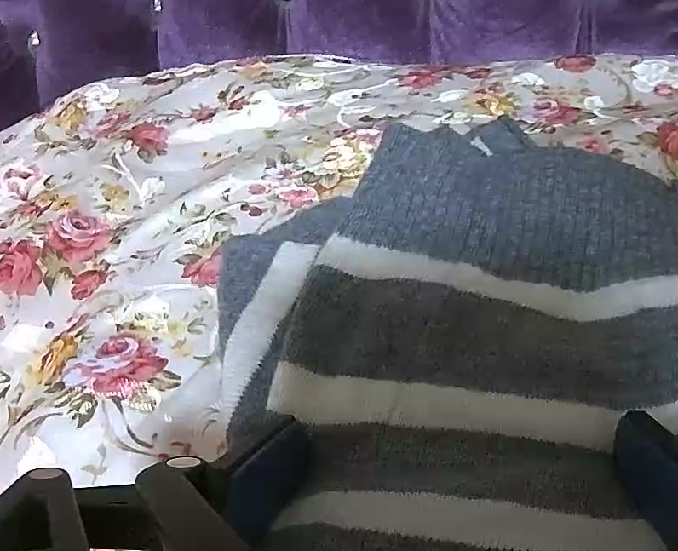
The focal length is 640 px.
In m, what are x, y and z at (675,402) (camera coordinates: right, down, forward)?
(0.075, 0.029, 0.127)

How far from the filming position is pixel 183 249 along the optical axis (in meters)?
0.21

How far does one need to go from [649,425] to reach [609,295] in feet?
0.15

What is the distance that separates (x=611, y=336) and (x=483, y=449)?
0.05 metres

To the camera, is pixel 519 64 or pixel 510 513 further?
pixel 519 64

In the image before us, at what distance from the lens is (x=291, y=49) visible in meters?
0.37

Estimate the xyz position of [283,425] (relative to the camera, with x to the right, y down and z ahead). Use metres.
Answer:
(-0.012, 0.031, 0.131)

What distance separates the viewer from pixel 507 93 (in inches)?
11.17

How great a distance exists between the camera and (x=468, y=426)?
137mm

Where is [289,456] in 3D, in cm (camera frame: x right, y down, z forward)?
(-1.1, 3.7, 12.7)

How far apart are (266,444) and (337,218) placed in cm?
9.4

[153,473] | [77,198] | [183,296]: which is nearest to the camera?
[153,473]

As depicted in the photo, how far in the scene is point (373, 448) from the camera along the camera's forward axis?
0.438 feet

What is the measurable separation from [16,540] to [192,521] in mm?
29

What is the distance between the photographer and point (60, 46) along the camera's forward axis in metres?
0.38

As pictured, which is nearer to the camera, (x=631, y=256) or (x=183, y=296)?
(x=631, y=256)

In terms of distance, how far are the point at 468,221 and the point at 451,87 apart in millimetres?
149

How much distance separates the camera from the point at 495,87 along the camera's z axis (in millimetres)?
288

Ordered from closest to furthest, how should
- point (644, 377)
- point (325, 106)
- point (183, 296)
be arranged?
point (644, 377)
point (183, 296)
point (325, 106)

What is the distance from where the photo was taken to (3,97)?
0.39 meters

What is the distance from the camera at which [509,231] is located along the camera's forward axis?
171 mm

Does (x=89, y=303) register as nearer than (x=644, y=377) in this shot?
No

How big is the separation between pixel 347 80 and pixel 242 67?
2.35 inches
